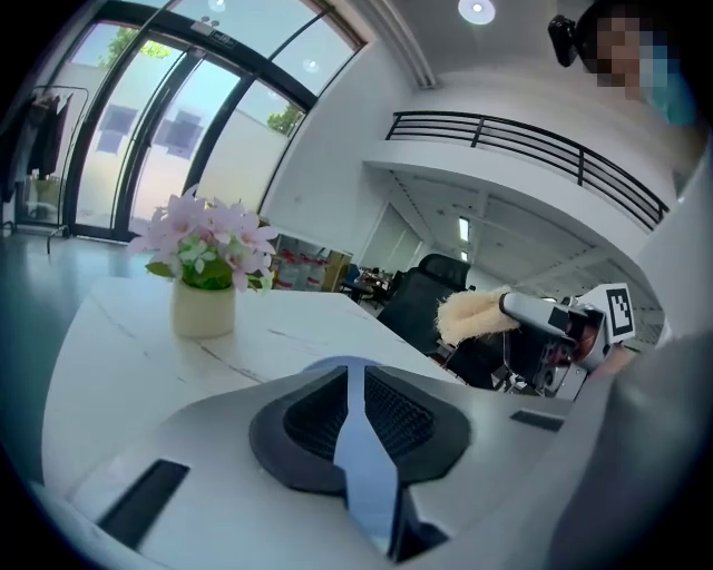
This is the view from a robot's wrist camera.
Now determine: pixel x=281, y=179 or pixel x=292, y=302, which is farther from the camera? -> pixel x=281, y=179
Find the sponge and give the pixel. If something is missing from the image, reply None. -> x=474, y=315
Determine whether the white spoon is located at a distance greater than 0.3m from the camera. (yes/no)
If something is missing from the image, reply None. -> None
